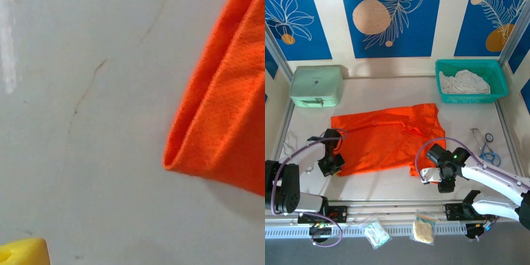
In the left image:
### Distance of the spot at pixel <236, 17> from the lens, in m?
~0.108m.

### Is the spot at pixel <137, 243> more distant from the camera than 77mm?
Yep.

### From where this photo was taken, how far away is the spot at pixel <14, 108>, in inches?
~5.0in.

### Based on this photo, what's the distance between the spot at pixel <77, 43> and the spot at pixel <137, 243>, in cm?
~8.3cm.

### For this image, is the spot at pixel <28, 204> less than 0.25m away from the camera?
Yep.

